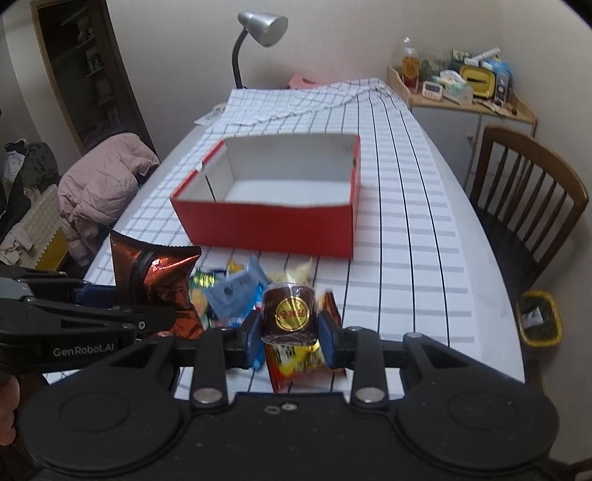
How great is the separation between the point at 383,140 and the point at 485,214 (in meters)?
0.563

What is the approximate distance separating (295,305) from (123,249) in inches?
5.28

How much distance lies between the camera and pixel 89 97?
2.361 metres

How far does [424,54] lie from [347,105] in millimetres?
474

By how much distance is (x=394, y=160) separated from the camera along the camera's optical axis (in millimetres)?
581

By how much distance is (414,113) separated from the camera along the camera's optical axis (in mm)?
803

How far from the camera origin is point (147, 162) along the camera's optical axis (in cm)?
113.3

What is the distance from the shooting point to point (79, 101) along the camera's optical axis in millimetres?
2266

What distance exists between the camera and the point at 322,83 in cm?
106.7

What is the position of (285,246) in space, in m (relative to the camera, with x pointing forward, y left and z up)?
(0.416, 0.008, 0.008)

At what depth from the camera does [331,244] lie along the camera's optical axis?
15.29 inches

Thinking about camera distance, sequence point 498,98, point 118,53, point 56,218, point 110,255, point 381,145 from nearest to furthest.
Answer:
point 110,255 → point 381,145 → point 498,98 → point 56,218 → point 118,53

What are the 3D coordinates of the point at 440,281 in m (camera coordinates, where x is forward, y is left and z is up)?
(0.356, -0.215, -0.043)

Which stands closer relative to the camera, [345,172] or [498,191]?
[345,172]

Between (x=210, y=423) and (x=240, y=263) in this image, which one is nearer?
(x=210, y=423)

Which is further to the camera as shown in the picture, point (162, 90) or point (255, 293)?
point (162, 90)

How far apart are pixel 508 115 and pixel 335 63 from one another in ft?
2.490

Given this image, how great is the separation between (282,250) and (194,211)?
0.490 feet

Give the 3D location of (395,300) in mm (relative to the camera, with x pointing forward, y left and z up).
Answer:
(350, -141, -66)

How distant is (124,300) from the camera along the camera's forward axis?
0.175 metres

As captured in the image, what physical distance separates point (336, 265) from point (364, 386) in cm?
34.9

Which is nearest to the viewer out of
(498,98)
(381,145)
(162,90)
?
(381,145)

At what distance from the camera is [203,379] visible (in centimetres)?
6.3
